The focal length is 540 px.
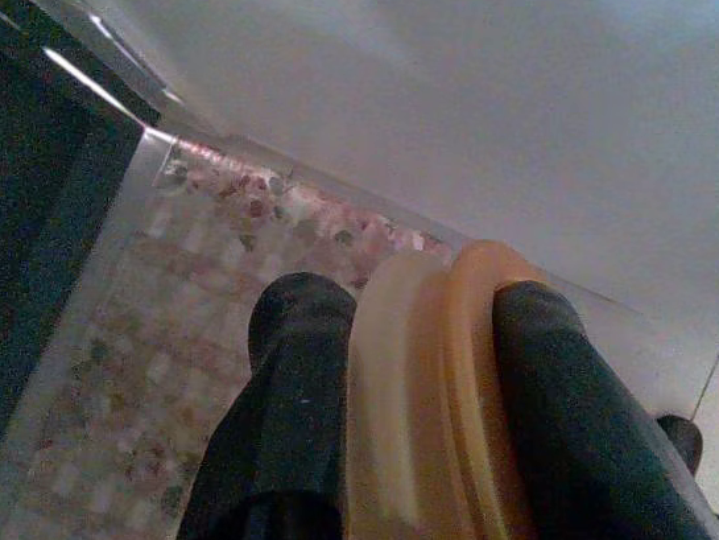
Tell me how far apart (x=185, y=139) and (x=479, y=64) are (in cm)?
52.4

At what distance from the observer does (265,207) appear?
2.161 ft

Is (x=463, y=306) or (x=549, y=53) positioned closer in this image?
(x=463, y=306)

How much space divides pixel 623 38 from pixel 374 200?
1.589 ft

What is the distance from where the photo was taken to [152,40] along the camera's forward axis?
406mm

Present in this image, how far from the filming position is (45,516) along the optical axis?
66.6 cm

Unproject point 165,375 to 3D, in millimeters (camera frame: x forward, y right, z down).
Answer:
(662, -237, 130)

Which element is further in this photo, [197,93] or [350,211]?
[350,211]

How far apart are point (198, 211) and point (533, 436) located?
65.0cm

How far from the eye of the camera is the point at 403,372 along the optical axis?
0.069m

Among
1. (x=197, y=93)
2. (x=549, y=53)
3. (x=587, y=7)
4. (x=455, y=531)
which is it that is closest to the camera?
(x=455, y=531)

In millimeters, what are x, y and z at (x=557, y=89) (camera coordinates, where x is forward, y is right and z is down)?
(212, 80, -73)

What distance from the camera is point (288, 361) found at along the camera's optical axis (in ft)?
0.214

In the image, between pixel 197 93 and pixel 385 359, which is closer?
pixel 385 359

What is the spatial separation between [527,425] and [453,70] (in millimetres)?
209

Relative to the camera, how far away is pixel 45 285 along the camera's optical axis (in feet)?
2.118

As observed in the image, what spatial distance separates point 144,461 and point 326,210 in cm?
37.9

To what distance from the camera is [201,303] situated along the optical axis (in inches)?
26.07

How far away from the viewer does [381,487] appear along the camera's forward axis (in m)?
0.062

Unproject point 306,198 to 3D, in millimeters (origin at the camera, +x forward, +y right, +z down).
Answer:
(655, -63, -86)

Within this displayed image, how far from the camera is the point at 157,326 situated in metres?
0.666

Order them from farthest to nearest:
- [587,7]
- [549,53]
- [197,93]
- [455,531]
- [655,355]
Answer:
1. [655,355]
2. [197,93]
3. [549,53]
4. [587,7]
5. [455,531]

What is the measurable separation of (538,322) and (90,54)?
560 millimetres
